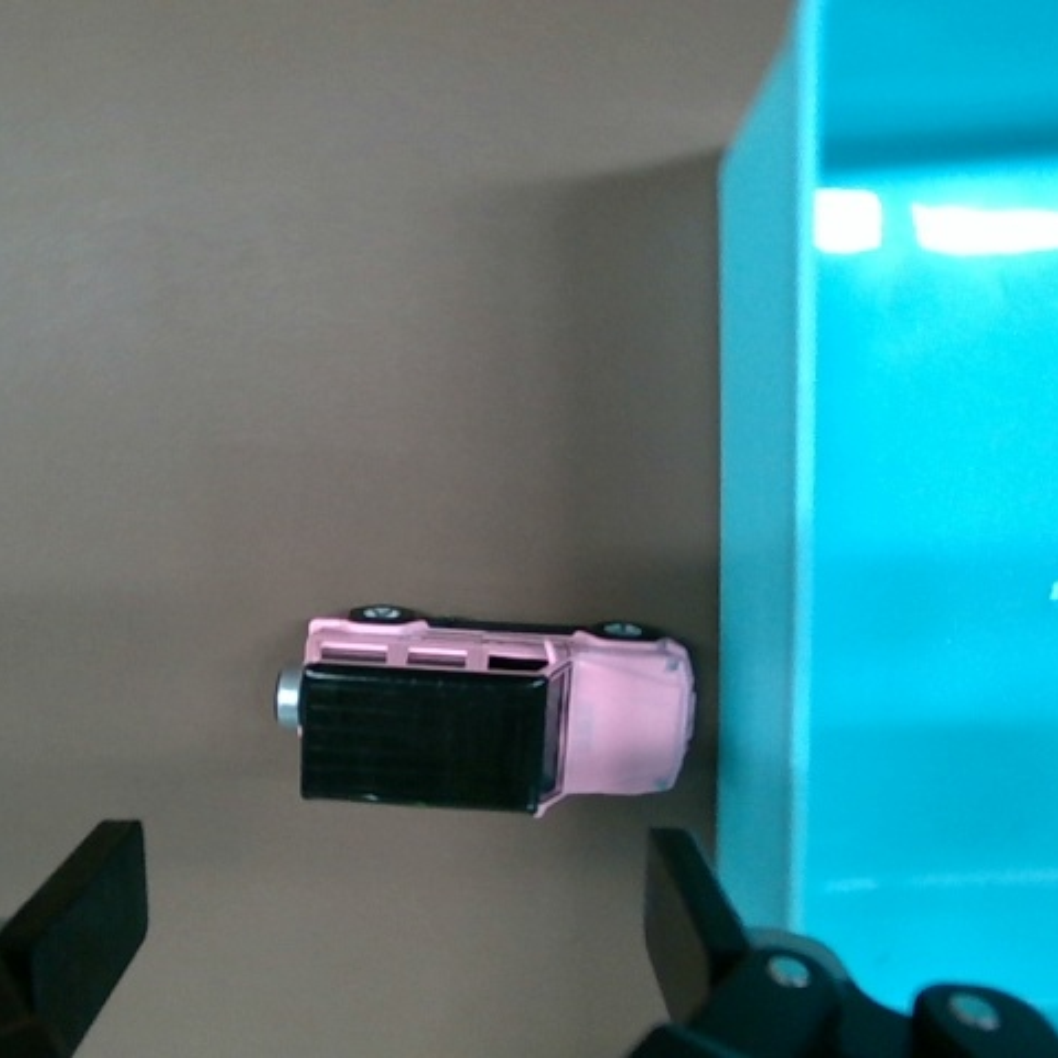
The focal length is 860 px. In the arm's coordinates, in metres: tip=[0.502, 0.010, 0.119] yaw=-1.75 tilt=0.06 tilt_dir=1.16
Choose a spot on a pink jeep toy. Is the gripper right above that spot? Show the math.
Pink jeep toy: pixel (413, 710)
Where the gripper would land: (428, 734)
Gap right in the picture ≈ -0.004 m
Gap up in the picture ≈ 0.006 m
Picture right, in the arm's axes = (cos(yaw), sin(yaw)) = (cos(-1.75), sin(-1.75)) = (-0.178, -0.984)
Picture up, in the arm's axes = (-sin(yaw), cos(yaw)) = (0.984, -0.178)
Move = gap right × picture right + gap up × picture up = -0.004 × (-0.178, -0.984) + 0.006 × (0.984, -0.178) = (0.007, 0.003) m
Target = tip + move = (0.502, 0.010) + (0.007, 0.003) = (0.509, 0.013) m
Distance to move = √(0.007² + 0.003²) = 0.008 m
Lined up (within 0.02 m)? 0.008 < 0.02, so yes
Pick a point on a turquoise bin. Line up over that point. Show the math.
Turquoise bin: pixel (942, 188)
Where the gripper would land: (428, 734)
Gap right in the picture ≈ 0.146 m
Gap up in the picture ≈ 0.147 m
Picture right, in the arm's axes = (cos(yaw), sin(yaw)) = (cos(-1.75), sin(-1.75)) = (-0.178, -0.984)
Picture up, in the arm's axes = (-sin(yaw), cos(yaw)) = (0.984, -0.178)
Move = gap right × picture right + gap up × picture up = 0.146 × (-0.178, -0.984) + 0.147 × (0.984, -0.178) = (0.119, -0.170) m
Target = tip + move = (0.502, 0.010) + (0.119, -0.170) = (0.621, -0.160) m
Distance to move = √(0.119² + (-0.170)²) = 0.208 m
Already lined up (within 0.02 m)? 0.208 ≥ 0.02, so no
